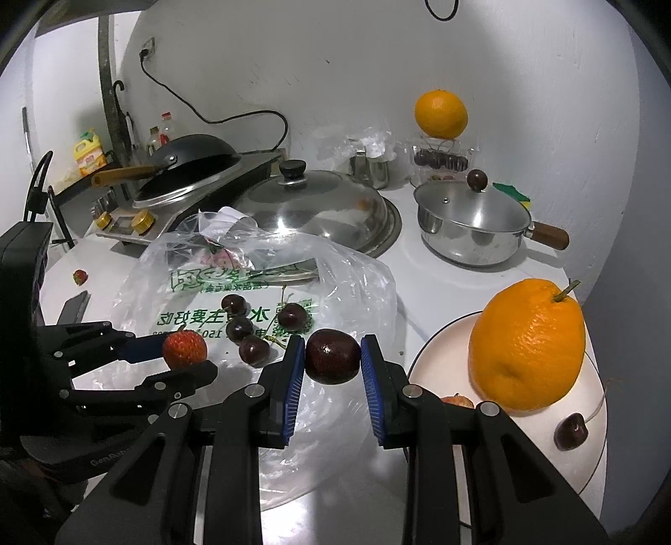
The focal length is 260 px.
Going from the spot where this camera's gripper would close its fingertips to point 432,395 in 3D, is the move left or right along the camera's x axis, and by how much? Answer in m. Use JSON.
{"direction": "right", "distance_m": 0.032}

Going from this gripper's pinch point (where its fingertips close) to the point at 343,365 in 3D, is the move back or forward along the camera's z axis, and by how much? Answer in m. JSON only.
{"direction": "back", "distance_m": 0.019}

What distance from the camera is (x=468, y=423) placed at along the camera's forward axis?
0.203ft

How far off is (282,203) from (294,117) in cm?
38.6

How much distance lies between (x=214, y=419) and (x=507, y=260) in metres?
0.372

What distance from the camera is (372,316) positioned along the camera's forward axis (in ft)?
0.613

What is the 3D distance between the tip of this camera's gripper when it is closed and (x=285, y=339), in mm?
121

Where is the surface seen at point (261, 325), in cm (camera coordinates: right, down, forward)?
(-7.2, 5.3, 25.3)

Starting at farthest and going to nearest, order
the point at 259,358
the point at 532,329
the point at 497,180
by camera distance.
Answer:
the point at 497,180, the point at 259,358, the point at 532,329

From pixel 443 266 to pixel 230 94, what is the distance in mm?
725

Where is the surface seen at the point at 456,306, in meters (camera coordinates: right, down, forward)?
(0.132, 0.034, 0.251)

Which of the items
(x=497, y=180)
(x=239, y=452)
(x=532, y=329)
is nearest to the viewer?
(x=239, y=452)

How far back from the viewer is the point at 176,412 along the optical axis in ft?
0.199

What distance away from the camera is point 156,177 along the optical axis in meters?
0.460

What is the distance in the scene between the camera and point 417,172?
43.9 centimetres

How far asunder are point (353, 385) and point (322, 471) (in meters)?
0.069

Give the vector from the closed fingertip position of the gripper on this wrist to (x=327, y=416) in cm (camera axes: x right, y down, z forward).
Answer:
(-0.5, 6.2, 3.0)

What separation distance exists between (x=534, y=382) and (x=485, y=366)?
0.037 meters

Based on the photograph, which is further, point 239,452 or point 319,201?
point 319,201

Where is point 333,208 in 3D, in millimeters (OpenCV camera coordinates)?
(1, -87, 337)

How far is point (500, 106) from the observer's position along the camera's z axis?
1.228 ft

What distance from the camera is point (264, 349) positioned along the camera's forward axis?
0.210m

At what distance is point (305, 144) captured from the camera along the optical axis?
2.005 ft

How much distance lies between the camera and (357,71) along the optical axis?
44.8 cm

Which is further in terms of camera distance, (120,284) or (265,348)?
(120,284)

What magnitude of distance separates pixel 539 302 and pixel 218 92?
2.840 ft
